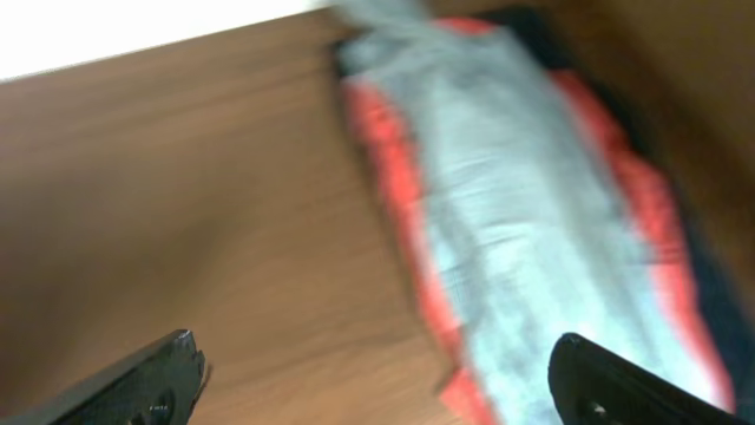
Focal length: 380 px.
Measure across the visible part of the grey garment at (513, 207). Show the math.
Physical span ≈ 18.7 cm
Edge pixels: (429, 249), (602, 164)
Span in the image = sqrt((602 - 429)^2 + (249 - 164)^2) = 193 px
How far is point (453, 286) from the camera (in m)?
0.331
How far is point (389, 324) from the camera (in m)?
0.341
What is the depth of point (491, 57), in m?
0.411
